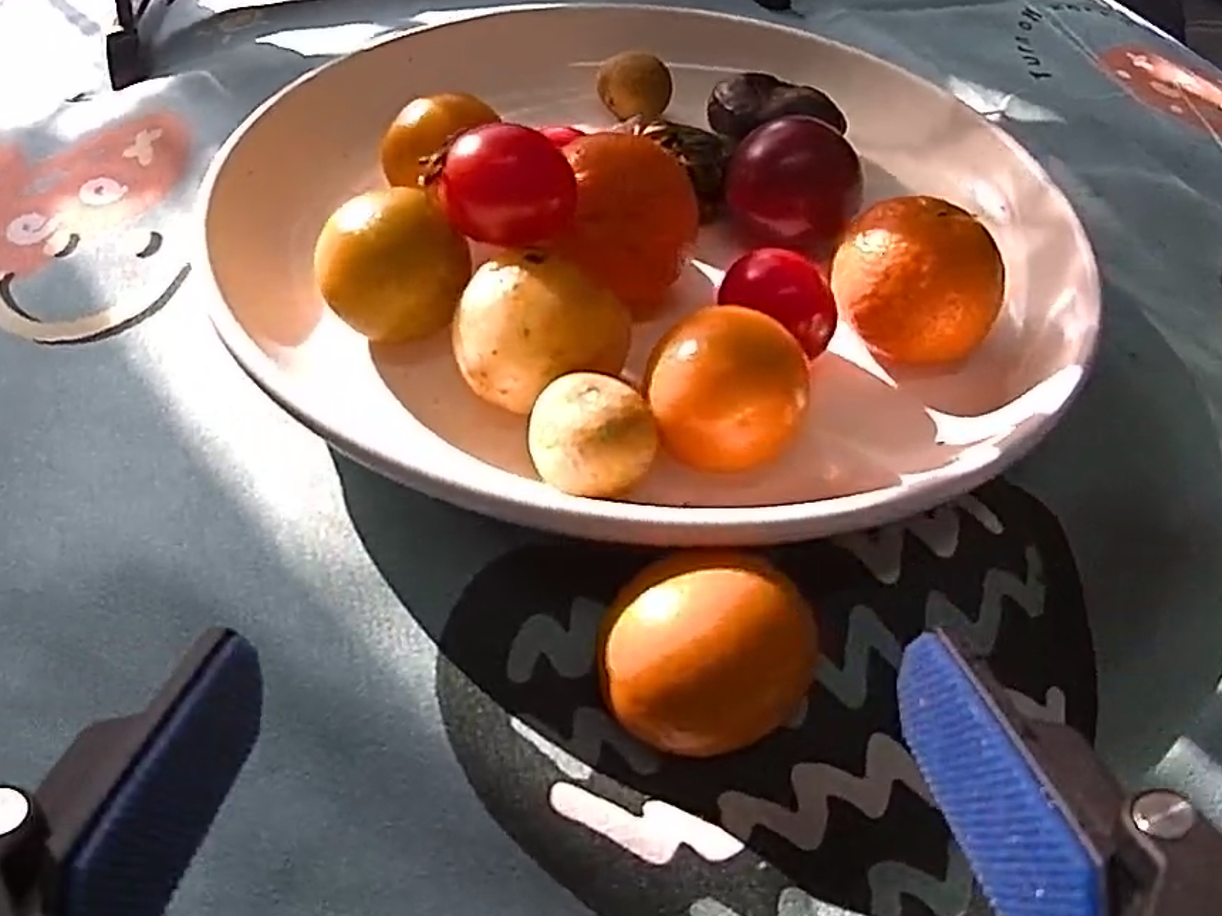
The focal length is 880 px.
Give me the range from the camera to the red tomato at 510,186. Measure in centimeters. 19.0 cm.
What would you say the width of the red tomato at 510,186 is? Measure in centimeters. 3.1 cm.
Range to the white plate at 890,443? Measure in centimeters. 19.7 cm.
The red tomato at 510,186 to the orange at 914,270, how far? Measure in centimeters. 9.7 cm.
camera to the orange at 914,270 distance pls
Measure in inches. 7.7 in.
